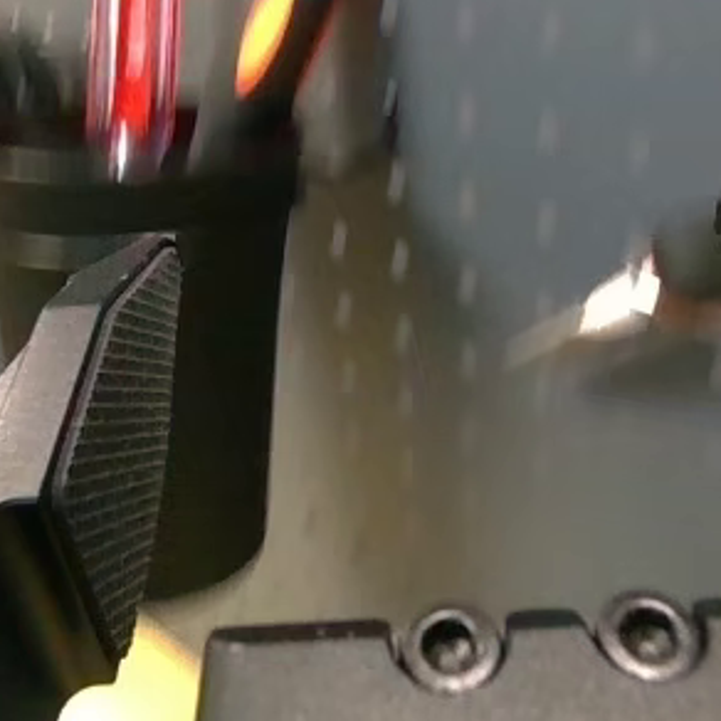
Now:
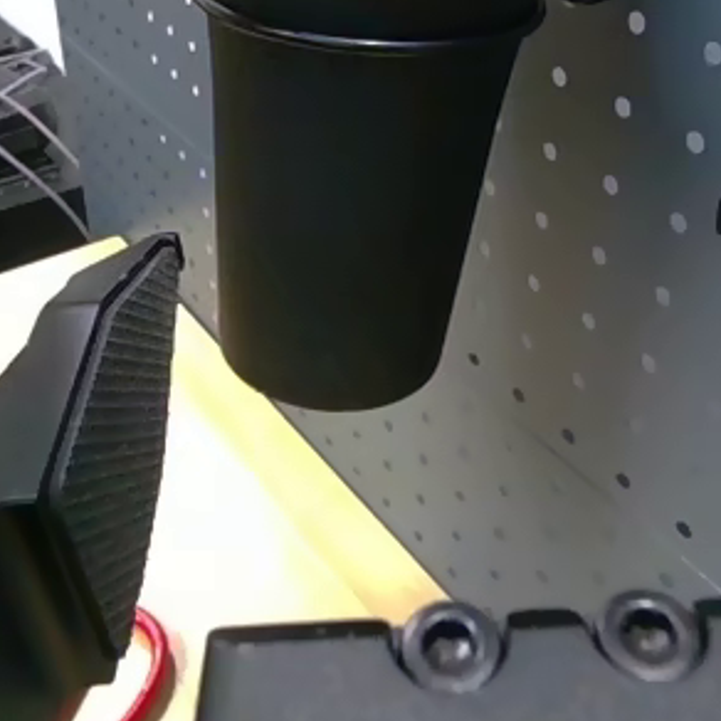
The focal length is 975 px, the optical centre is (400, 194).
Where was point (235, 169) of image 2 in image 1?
hidden
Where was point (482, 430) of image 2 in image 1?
[328, 598]
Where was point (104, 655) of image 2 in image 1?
on the gripper
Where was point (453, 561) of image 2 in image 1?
out of view
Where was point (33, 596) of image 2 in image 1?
on the gripper
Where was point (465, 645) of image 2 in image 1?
on the gripper
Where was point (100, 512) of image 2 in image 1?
on the gripper
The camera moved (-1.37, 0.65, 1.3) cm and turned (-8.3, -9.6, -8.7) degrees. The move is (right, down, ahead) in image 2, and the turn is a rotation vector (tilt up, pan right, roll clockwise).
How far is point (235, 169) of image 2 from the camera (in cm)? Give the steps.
Same point in image 1: hidden, so can't triangulate
Depth by eye ≈ 21.0 cm
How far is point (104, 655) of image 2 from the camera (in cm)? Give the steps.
Same point in image 1: it moves with the camera, so can't triangulate
Depth by eye ≈ 9.3 cm
